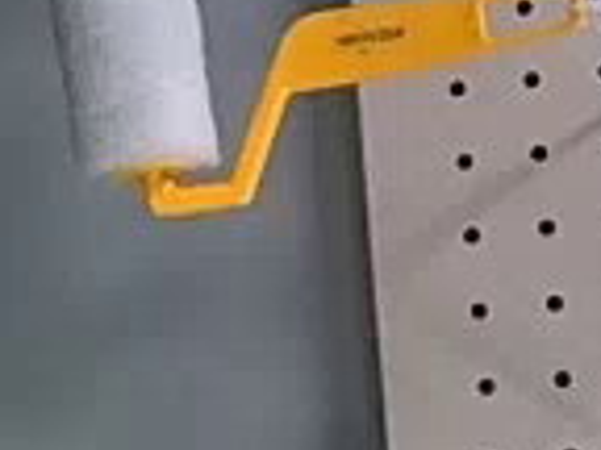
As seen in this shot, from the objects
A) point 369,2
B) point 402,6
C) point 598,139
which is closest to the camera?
point 402,6

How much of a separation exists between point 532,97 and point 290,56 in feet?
0.362

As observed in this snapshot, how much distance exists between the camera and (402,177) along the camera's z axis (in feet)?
1.160

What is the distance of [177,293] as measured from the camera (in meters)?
0.406

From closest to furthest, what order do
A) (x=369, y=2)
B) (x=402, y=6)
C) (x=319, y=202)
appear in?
(x=402, y=6) < (x=369, y=2) < (x=319, y=202)

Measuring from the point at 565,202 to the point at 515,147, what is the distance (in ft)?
0.094

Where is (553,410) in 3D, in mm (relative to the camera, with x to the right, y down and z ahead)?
(95, 70, 330)

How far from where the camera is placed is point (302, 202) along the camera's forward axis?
15.56 inches

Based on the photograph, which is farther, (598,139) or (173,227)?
(173,227)

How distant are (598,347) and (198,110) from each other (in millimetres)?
171

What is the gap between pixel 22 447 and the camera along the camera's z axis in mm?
420

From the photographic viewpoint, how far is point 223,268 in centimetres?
40.2

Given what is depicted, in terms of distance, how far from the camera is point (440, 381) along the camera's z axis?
34.3 centimetres

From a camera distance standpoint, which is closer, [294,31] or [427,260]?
[294,31]

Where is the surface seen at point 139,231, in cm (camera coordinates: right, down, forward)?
(-6.8, 0.3, 41.3)

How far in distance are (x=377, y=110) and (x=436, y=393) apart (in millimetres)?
114

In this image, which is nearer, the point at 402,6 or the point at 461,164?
the point at 402,6

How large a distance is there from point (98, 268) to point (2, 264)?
0.148 feet

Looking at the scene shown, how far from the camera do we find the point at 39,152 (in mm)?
429

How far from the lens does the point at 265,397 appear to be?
15.45 inches

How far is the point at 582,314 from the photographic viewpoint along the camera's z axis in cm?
33.1

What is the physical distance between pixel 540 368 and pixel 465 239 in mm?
57

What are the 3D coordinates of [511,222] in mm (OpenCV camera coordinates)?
(82, -1, 341)
